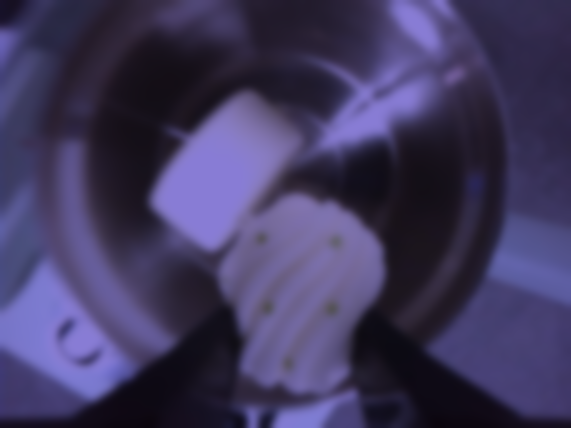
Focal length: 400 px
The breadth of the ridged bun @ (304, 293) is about 40 millimetres.
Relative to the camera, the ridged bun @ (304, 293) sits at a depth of 100 millimetres.
